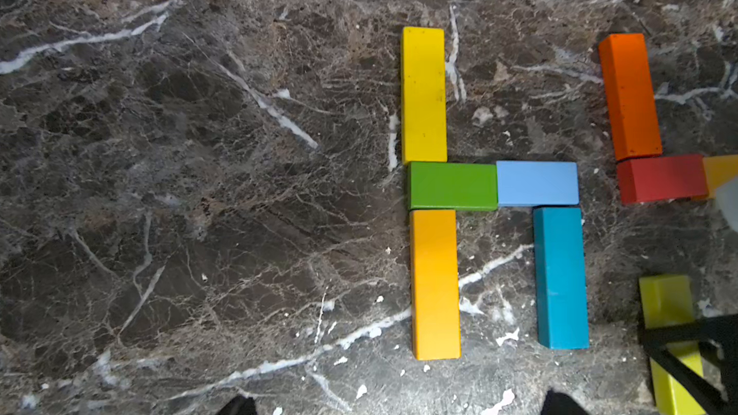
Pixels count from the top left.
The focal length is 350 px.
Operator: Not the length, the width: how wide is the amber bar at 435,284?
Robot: 3.1 cm
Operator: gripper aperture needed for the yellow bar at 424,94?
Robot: 3.1 cm
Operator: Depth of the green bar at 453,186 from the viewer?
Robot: 23.5 cm
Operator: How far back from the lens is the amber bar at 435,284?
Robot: 22.7 cm
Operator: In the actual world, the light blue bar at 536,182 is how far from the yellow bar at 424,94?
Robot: 9.8 cm
